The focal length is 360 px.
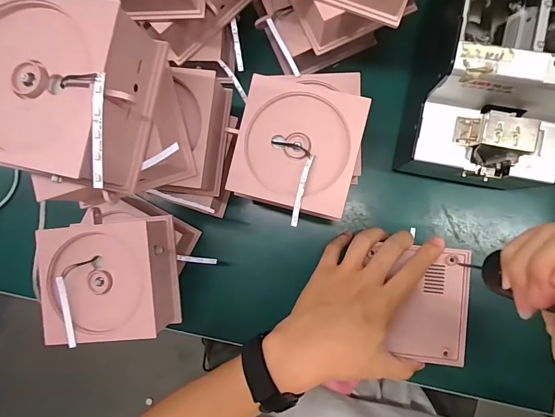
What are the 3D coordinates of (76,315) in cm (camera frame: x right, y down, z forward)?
(-17.9, 9.5, 32.4)

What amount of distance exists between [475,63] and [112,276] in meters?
0.341

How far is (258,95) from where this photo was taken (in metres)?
0.313

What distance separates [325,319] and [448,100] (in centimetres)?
22.5

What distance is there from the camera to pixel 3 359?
42.64 inches

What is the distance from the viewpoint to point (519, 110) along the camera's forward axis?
32.1 cm

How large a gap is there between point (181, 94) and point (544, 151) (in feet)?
1.071

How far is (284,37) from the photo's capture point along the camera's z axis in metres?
0.365

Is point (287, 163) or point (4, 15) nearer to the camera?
point (4, 15)

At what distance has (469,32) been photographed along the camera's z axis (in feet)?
1.193

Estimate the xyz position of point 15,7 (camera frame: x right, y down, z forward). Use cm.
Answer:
(-15.7, -12.0, 21.8)

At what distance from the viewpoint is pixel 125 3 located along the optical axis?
0.295 meters

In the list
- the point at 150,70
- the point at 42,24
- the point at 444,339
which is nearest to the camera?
the point at 42,24

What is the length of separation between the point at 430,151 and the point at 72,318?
356mm

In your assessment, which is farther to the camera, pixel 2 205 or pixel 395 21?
pixel 2 205

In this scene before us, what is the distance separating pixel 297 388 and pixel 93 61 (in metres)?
0.284

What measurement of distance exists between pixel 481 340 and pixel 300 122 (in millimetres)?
308

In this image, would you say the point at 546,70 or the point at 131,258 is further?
the point at 131,258

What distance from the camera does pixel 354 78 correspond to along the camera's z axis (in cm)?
35.7

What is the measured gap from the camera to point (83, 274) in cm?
32.7

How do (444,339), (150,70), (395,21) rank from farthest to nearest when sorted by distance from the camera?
1. (444,339)
2. (395,21)
3. (150,70)

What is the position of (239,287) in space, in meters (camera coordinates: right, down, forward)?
(-0.047, 0.097, 0.449)

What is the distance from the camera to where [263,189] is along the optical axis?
0.318 m
